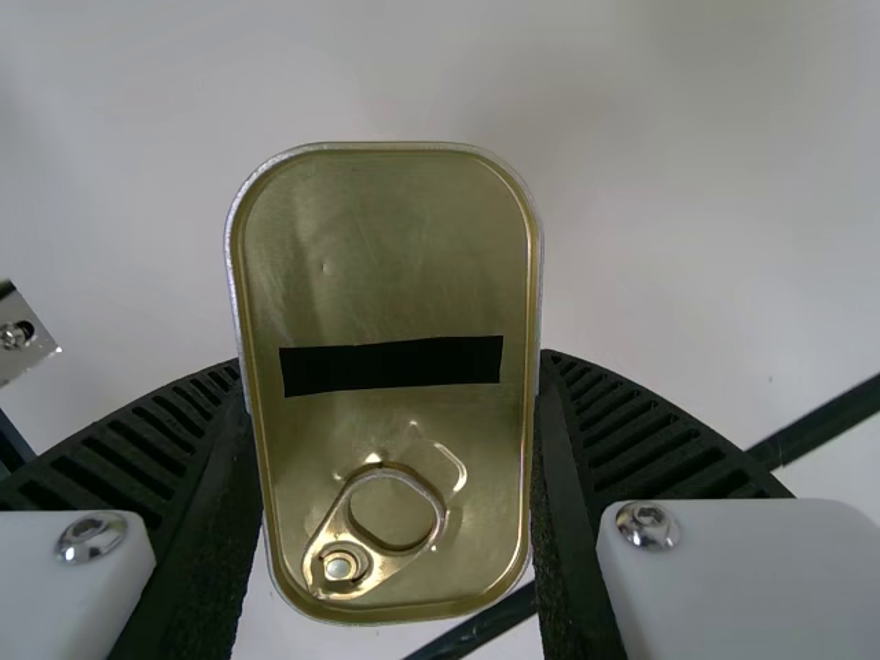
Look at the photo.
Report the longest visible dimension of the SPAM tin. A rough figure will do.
around 94 millimeters
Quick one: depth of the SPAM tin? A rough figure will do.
around 98 millimeters
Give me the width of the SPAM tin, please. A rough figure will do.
around 55 millimeters
